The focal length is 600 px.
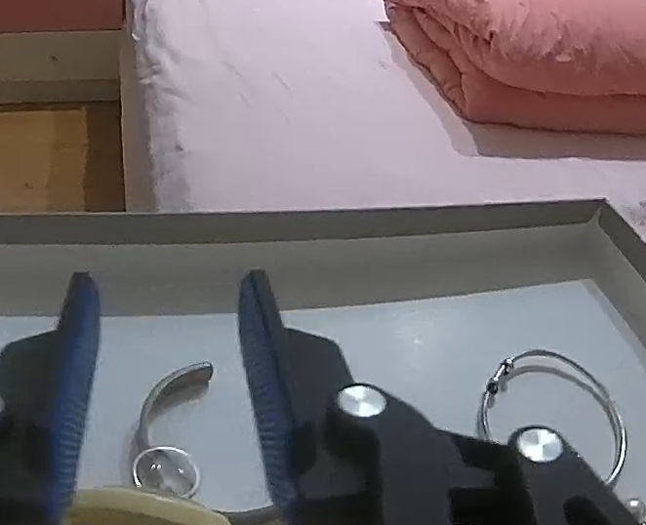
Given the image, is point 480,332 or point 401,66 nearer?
point 480,332

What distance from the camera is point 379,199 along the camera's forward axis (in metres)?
0.88

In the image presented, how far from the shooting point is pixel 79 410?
0.264 ft

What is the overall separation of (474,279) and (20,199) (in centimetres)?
135.4

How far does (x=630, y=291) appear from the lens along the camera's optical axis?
284 millimetres

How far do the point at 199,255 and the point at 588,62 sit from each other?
3.453 feet

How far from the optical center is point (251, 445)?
20.0 centimetres

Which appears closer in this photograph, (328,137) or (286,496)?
(286,496)

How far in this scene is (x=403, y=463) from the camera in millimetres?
74

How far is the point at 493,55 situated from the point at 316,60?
379 mm

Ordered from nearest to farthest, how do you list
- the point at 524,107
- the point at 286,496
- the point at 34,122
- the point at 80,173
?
1. the point at 286,496
2. the point at 524,107
3. the point at 80,173
4. the point at 34,122

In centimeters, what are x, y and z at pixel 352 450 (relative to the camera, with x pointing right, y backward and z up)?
(0.5, -7.9, -2.5)

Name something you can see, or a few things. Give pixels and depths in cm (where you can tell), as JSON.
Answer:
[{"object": "silver watch", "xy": [166, 459], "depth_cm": 18.7}, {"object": "nightstand", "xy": [54, 26], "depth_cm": 152.4}, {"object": "folded quilt", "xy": [552, 45], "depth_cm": 102.2}, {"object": "thin silver bangle", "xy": [558, 410]}, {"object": "shallow white tray", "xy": [538, 317], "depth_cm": 27.3}, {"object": "pink bed", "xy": [318, 95], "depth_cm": 108.3}]

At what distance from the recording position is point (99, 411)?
0.640 ft

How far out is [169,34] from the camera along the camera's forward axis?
118.8 centimetres

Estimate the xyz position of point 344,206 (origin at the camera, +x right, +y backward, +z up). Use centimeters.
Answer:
(3.1, -85.4, 7.9)

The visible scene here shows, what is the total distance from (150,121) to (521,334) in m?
0.86

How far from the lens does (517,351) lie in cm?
25.6
